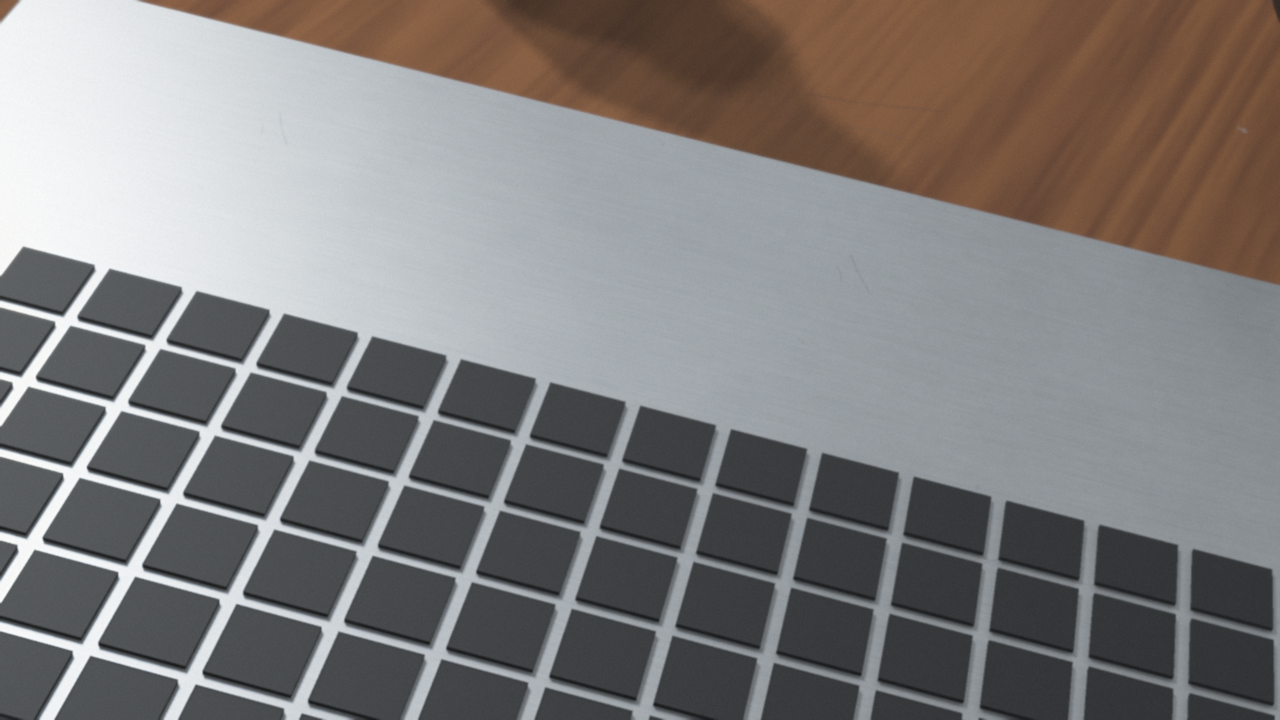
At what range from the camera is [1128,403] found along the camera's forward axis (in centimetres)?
43.6

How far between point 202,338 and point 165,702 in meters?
0.091

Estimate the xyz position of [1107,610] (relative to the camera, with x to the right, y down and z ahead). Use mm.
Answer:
(89, 48, 389)

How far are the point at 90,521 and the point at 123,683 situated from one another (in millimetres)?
38

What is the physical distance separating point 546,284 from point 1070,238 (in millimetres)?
128

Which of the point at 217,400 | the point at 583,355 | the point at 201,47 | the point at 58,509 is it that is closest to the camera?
the point at 58,509

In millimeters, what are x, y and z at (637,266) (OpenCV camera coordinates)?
(-1, -21, 447)

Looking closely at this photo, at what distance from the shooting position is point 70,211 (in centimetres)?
43.4

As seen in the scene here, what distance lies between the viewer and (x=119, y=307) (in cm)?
41.3

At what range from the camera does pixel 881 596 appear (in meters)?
0.385

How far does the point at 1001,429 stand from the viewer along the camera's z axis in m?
0.424

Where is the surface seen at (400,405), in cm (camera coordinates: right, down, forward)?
(-4.8, 0.9, 40.5)

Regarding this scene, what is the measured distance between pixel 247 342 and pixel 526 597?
85 millimetres

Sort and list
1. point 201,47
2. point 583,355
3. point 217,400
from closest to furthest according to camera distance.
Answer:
point 217,400 → point 583,355 → point 201,47

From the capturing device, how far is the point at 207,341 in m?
0.409

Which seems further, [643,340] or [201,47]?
[201,47]

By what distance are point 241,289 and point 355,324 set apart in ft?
0.084

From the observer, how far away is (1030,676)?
0.374 metres

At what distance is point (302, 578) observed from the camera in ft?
1.205

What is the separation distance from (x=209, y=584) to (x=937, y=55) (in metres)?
0.273

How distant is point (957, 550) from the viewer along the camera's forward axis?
0.397 meters

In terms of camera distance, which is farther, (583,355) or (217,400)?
(583,355)
